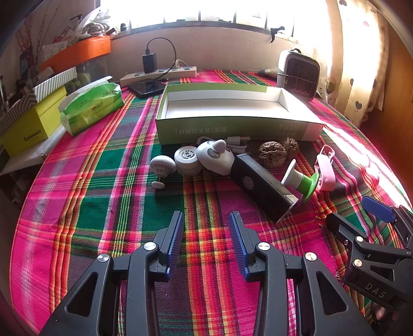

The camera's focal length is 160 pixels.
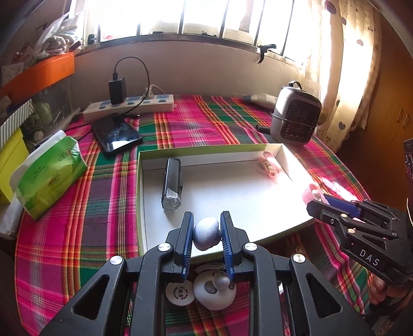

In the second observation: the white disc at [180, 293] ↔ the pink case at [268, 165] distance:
22.2 cm.
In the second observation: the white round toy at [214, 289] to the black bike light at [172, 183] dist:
12.1 cm.
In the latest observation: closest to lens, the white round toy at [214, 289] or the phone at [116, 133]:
The white round toy.
